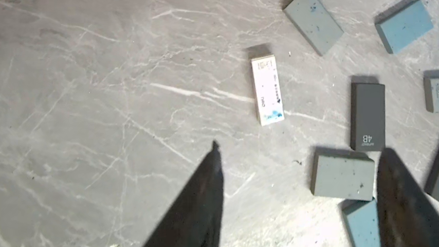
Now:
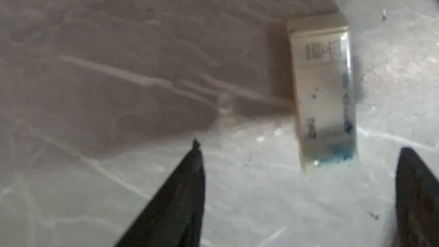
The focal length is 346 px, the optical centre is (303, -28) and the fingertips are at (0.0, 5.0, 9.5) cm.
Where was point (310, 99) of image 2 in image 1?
[261, 87]
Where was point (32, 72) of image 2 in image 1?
[138, 92]
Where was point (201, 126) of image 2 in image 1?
[212, 114]
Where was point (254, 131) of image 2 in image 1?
[236, 115]
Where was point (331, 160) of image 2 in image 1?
[272, 118]
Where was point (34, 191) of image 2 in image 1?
[130, 159]
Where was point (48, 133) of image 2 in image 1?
[141, 124]
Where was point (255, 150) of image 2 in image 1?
[237, 126]
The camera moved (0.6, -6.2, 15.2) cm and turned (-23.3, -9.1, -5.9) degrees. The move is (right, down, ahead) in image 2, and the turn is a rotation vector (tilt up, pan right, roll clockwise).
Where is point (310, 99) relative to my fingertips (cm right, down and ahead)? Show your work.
Match in image 1: (261, 87)
Lens distortion: small
Corrected for the turn = (261, 87) rotated by (23.3, 9.1, 5.9) degrees = (314, -60)
Parallax in y = -60 - 99 = -159 px
Pixels from centre = -60 - (-28) = -32 px
Depth = (focal length × move down - pixels from centre × move ahead) / parallax = (346 × (-6.2) - (-32) × 15.2) / (-159) = (-2145.2 - (-486.4)) / (-159) = -1658.8 / (-159) = 10.4 cm
Right of the camera ≈ 0.2 cm
Down from the camera ≈ 3.6 cm
From the fingertips = (right, down, depth) - fingertips = (0.2, 3.6, 10.4) - (0.0, 5.0, 9.5) = (0.2, -1.4, 0.9) cm
If I closed now, would that point be between the fingertips? maybe
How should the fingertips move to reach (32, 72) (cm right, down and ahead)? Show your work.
Match in image 1: (138, 92)
Lens distortion: small
Corrected for the turn = (138, 92) rotated by (23.3, 9.1, 5.9) degrees = (204, -69)
Parallax in x = 204 - 32 = 172 px
Pixels from centre = 204 - 303 = -99 px
Depth = (focal length × move right - pixels from centre × move ahead) / parallax = (346 × 0.6 - (-99) × 15.2) / 172 = (207.6 - (-1504.8)) / 172 = 1712.4 / 172 = 10.0 cm
Right of the camera ≈ -7.8 cm
Down from the camera ≈ 2.7 cm
From the fingertips = (right, down, depth) - fingertips = (-7.8, 2.7, 10.0) - (0.0, 5.0, 9.5) = (-7.8, -2.3, 0.5) cm
If I closed now, would that point be between the fingertips? no
